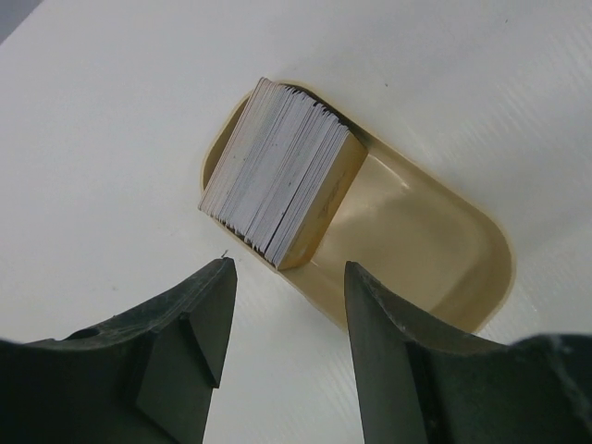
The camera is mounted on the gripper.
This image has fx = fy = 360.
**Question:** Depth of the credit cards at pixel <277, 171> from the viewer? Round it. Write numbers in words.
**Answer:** twenty centimetres

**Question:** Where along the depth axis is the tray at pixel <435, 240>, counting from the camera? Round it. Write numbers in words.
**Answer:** twenty-three centimetres

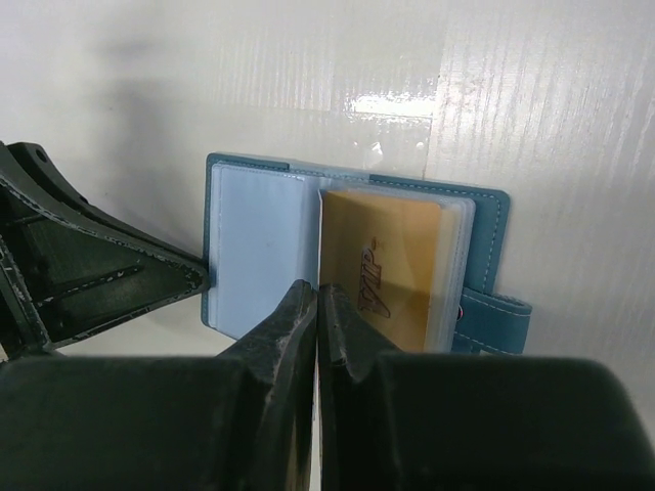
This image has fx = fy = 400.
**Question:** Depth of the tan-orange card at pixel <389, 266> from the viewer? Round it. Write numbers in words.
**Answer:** seventeen centimetres

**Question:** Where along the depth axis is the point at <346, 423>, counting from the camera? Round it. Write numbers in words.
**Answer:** five centimetres

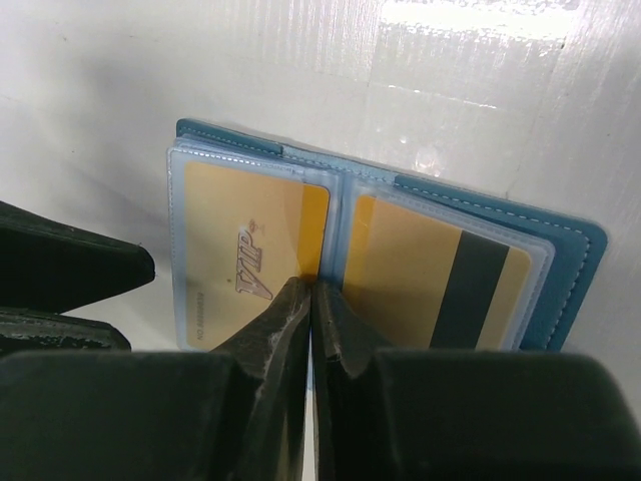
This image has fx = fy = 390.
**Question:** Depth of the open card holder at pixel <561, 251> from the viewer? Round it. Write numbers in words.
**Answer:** eleven centimetres

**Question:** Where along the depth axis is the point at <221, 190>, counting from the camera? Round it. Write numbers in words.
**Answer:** fourteen centimetres

